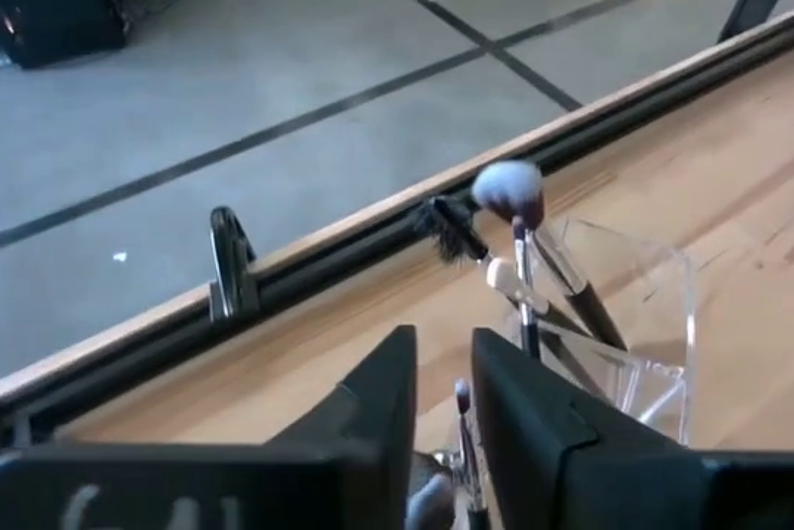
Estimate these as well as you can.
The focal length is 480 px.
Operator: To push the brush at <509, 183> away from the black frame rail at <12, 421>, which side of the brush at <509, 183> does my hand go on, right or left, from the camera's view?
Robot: left
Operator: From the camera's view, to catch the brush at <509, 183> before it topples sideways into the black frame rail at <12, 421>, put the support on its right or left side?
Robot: left
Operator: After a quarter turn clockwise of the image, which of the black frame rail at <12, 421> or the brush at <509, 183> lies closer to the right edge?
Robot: the brush
